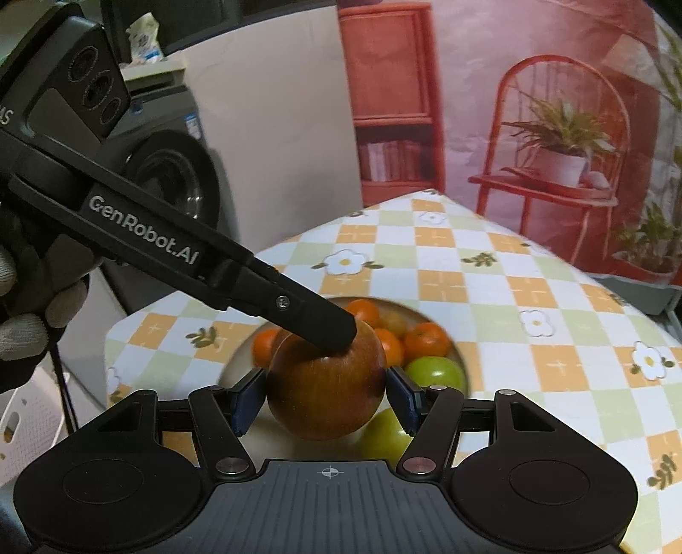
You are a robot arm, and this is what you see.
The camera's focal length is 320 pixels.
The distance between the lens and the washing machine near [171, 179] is 1.020 m.
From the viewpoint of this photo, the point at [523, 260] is 0.360 m away.
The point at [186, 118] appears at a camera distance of 0.957 m.
